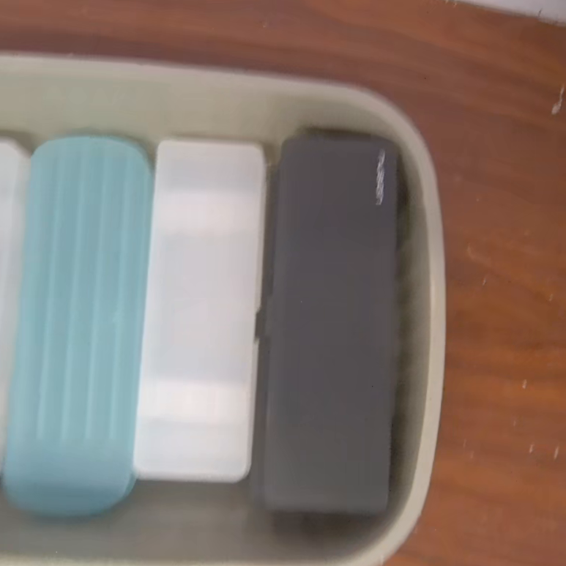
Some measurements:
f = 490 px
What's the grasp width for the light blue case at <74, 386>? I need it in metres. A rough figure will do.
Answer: 0.08 metres
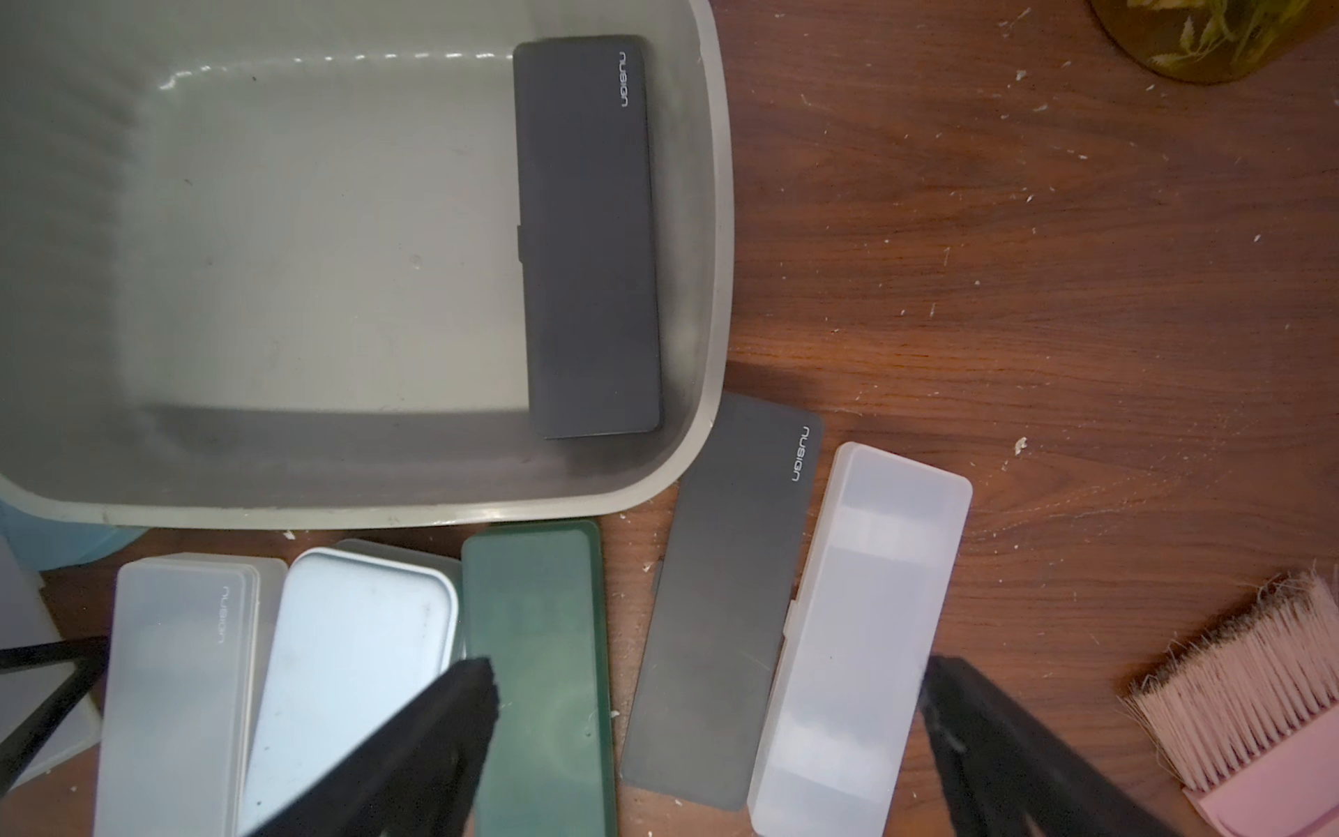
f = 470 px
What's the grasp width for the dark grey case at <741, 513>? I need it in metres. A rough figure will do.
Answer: 0.07 metres
